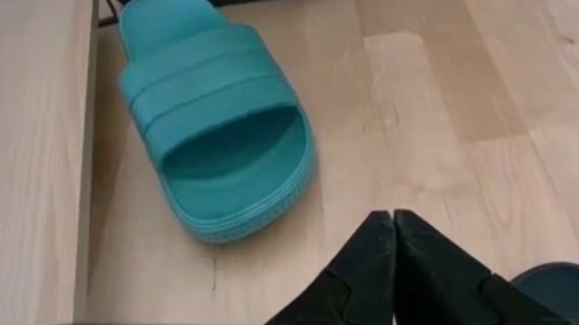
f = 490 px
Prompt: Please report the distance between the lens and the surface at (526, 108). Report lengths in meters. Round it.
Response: About 0.32 metres.

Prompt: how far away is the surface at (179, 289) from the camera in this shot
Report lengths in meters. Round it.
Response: About 0.29 metres.

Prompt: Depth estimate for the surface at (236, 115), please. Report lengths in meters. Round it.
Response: About 0.30 metres.

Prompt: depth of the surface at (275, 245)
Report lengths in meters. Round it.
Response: About 0.30 metres.

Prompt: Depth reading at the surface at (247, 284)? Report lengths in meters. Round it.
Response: About 0.28 metres.

